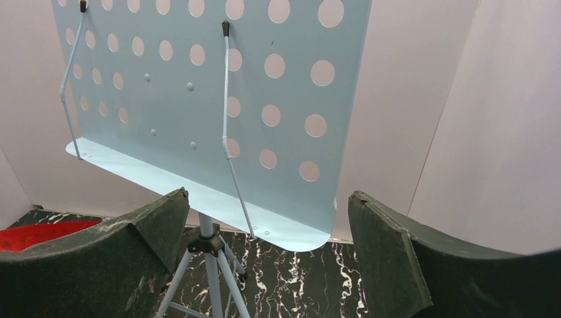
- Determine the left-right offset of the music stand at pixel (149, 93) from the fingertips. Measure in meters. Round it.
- left by 0.14 m
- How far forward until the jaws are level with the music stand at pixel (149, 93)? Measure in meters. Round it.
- roughly 0.19 m
